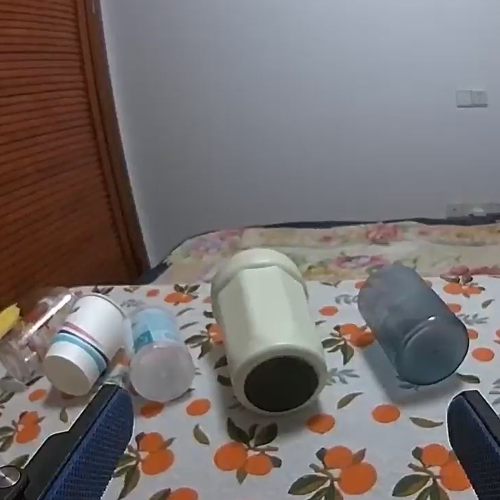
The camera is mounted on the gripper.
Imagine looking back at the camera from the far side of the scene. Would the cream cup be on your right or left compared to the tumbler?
right
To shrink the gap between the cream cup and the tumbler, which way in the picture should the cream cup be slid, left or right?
right
